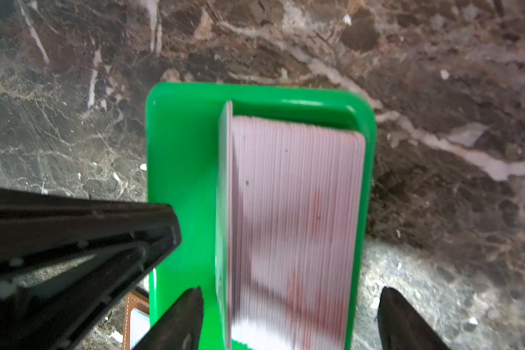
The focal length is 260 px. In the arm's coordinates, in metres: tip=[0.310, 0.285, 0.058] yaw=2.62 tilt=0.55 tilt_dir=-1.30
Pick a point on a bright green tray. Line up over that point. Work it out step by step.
Bright green tray: pixel (182, 106)
Spot straight below the gripper: (285, 303)
Offset right in the image ≈ -0.049 m
Offset up in the image ≈ 0.067 m
Image right, in the arm's axes = (cos(yaw), sin(yaw)) = (cos(2.62), sin(2.62)) = (-0.867, 0.498)
Image up, in the arm's axes = (-sin(yaw), cos(yaw)) = (-0.498, -0.867)
Move = offset right × image right + offset up × image up = -0.049 × (-0.867, 0.498) + 0.067 × (-0.498, -0.867) = (0.009, -0.082) m
Goal = tip + move = (0.310, 0.285) + (0.009, -0.082) = (0.319, 0.203) m
Distance to move = √(0.009² + (-0.082)²) = 0.082 m
Lined up to begin with (within 0.02 m)? 0.082 ≥ 0.02, so no
